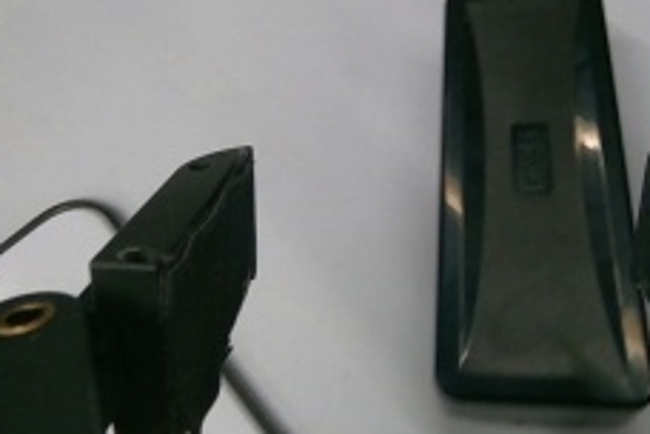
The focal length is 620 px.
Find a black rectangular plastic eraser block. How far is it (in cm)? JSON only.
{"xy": [543, 341], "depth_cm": 14.6}
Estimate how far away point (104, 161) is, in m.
0.220
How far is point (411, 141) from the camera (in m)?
0.205
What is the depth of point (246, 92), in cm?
22.5
